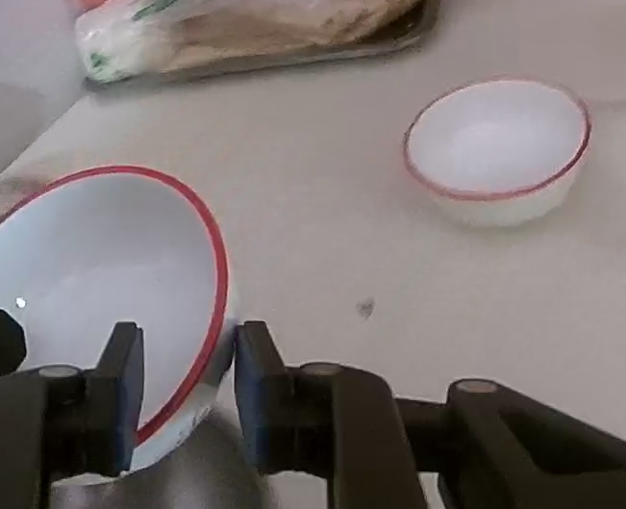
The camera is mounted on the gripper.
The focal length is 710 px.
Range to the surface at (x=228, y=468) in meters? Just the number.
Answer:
0.265
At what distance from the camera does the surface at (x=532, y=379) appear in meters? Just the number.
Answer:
0.260
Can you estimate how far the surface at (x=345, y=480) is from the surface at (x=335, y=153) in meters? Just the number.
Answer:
0.351
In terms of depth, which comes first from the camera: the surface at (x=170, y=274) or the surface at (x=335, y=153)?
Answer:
surface at (x=170, y=274)
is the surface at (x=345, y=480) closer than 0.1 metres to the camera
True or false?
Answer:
true
